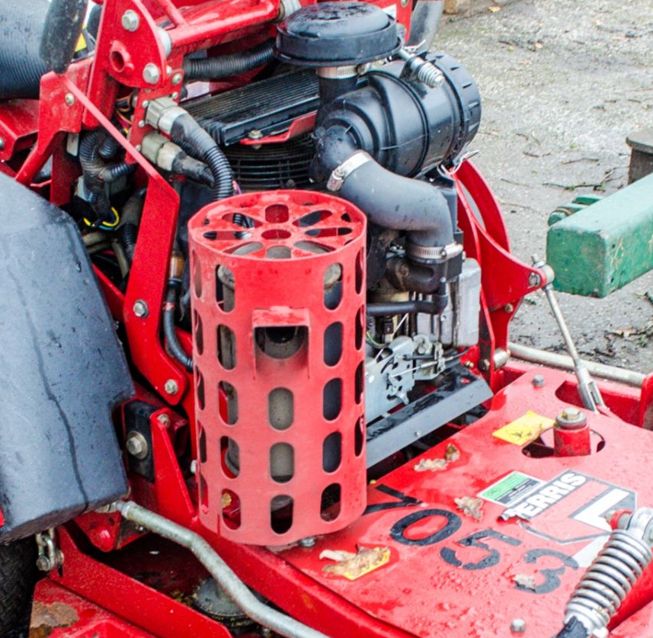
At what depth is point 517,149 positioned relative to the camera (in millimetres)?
6705

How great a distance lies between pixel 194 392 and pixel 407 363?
23.4 inches

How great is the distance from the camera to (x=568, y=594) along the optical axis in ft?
8.81

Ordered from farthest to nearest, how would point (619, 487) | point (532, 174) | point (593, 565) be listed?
point (532, 174) → point (619, 487) → point (593, 565)

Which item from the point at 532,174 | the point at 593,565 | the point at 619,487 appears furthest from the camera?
the point at 532,174

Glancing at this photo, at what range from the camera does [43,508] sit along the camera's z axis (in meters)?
2.78

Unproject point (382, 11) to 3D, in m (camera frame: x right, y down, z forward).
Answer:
(0.10, -0.56, 2.87)

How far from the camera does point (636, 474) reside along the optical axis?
3.11m

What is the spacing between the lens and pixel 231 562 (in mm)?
2894

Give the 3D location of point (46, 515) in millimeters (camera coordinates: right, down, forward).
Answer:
(-514, 361, 2790)

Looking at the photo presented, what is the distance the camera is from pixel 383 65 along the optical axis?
2.92 m

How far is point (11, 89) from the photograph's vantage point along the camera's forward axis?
3.43 m

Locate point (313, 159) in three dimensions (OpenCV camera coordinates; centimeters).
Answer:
(-2, -29, 283)

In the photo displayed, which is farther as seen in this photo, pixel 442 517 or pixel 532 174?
pixel 532 174

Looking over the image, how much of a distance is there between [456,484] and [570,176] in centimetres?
355

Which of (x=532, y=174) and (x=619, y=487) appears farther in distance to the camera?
(x=532, y=174)

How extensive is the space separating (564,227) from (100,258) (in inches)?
63.4

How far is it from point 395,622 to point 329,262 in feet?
2.11

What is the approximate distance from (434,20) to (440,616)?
6.72 feet

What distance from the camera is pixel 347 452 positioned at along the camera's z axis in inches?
105

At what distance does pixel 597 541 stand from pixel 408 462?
1.48ft

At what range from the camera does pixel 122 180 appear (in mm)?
2987
